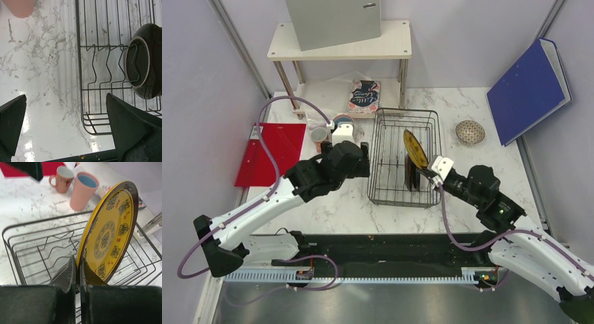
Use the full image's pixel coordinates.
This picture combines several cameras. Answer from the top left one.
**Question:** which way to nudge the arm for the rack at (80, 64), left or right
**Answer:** Right

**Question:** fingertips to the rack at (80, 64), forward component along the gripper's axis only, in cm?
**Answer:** About 18.5 cm

